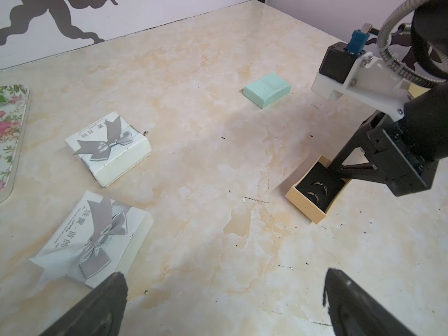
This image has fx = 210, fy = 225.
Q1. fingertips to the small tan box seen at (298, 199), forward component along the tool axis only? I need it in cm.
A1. 15cm.

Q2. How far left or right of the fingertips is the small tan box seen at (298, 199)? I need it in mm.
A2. Roughly 93mm right for the small tan box seen at (298, 199).

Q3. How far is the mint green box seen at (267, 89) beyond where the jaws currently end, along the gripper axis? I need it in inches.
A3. It's 13in.

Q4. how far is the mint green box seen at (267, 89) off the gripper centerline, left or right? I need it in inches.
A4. Looks like 3in right.

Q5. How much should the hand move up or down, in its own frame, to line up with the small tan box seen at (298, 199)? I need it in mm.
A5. The up/down offset of the small tan box seen at (298, 199) from the tool axis, in the gripper frame, is 62mm down.

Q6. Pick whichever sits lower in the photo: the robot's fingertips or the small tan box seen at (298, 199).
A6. The robot's fingertips are lower in the photo.

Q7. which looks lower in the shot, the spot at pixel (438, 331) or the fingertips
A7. In the shot, the spot at pixel (438, 331) appears lower than the fingertips.

